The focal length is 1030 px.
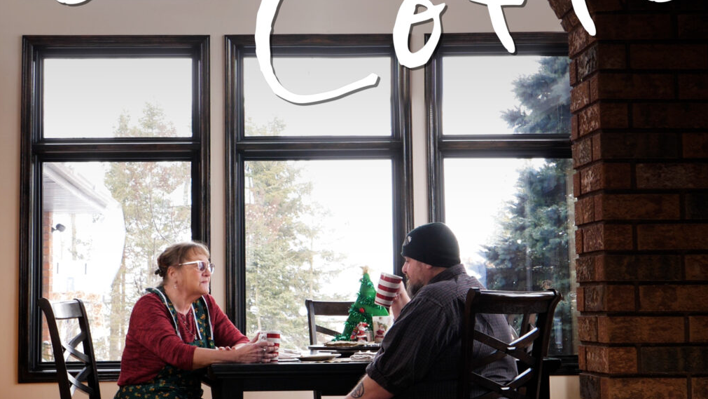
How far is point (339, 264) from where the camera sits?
592 centimetres

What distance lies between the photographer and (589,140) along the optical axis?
10.2 feet

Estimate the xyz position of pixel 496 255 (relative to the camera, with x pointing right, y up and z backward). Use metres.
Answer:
(0.81, -0.32, -6.01)

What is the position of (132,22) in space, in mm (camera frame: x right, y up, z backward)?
(-1257, 1004, -5754)

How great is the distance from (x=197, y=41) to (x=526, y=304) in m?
3.28

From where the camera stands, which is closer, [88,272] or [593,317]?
[593,317]

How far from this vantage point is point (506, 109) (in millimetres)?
6026

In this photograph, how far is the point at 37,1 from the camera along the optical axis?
5697mm

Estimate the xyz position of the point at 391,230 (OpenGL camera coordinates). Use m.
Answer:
(0.21, -0.17, -5.91)

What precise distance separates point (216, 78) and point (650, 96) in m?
3.21

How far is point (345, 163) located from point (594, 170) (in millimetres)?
2962

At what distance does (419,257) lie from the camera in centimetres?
330

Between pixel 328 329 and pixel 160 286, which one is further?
pixel 328 329

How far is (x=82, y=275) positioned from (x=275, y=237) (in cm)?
112

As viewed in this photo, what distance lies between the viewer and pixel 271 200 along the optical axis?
5.89 meters

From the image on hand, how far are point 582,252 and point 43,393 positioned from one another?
351 centimetres

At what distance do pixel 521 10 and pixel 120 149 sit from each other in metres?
2.45

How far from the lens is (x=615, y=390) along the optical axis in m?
2.98

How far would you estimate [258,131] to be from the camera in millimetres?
5876

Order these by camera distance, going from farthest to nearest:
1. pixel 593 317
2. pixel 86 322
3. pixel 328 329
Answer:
pixel 328 329 > pixel 86 322 > pixel 593 317

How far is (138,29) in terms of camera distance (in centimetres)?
575

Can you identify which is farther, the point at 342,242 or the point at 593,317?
the point at 342,242

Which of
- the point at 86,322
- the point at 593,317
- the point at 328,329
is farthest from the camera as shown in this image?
the point at 328,329
